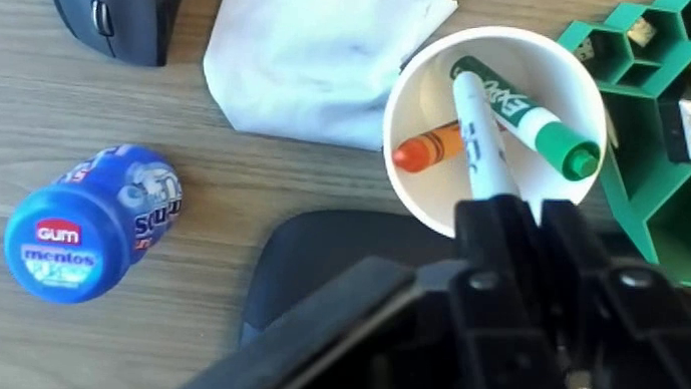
- Estimate the distance between the camera and the green marker at (529, 121).
[A] 50 inches
[B] 12 inches
[C] 19 inches
[D] 31 inches
- B
- What's the depth of the surface at (273, 228) in this frame?
[A] 9 inches
[B] 17 inches
[C] 31 inches
- B
- From this vantage point, how far off is the cup at (415, 69)?
[A] 12 inches
[B] 6 inches
- A
- Please report the distance between the lens and the orange crayon at (439, 145).
[A] 12 inches
[B] 18 inches
[C] 26 inches
[D] 38 inches
- A
- Where along the depth axis is the surface at (592, 127), counting from the camera?
[A] 12 inches
[B] 17 inches
- A
